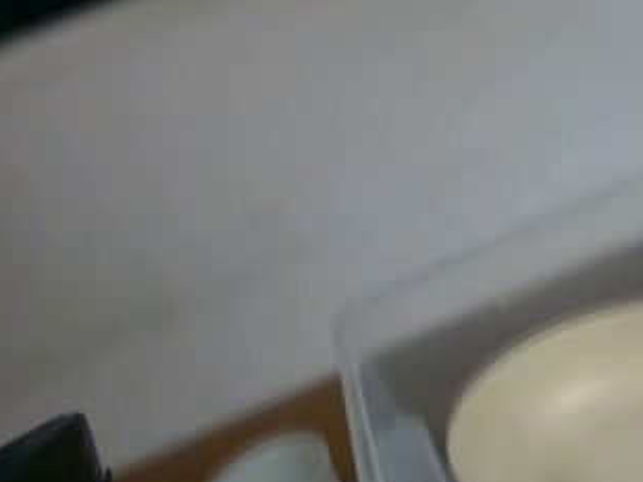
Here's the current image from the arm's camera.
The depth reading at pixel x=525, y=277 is 411 mm.
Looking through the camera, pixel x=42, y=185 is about 628 mm away.
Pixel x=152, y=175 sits 624 mm from the camera.
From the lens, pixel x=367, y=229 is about 634 mm away.
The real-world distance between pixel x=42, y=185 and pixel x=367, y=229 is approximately 285 mm.
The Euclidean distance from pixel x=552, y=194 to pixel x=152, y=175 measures 368 mm.
